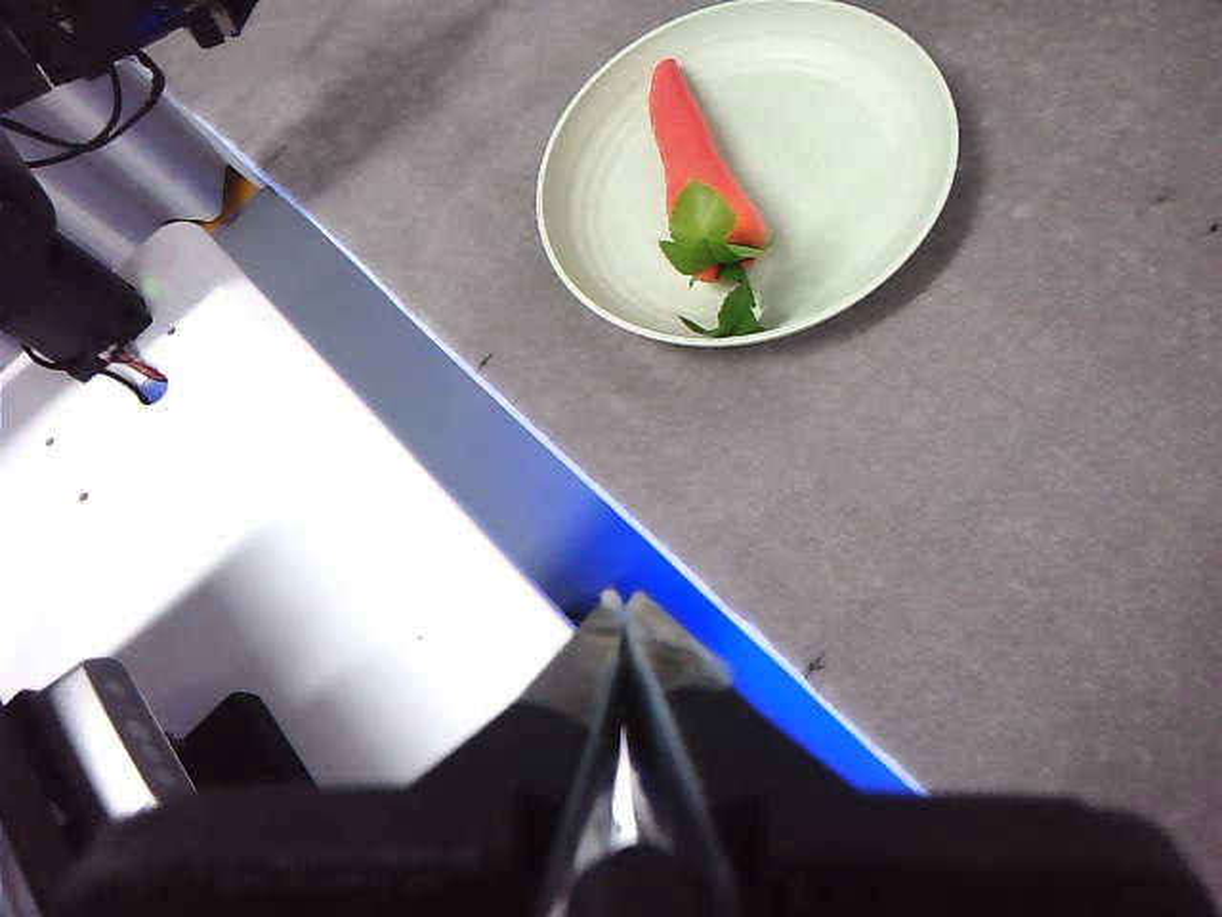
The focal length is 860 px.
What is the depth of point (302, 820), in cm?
5.5
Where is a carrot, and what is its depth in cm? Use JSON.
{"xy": [692, 138], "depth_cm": 41.8}
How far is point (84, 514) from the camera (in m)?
0.464
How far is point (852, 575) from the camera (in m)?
0.349
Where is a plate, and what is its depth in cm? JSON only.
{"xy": [841, 115], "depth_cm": 42.9}
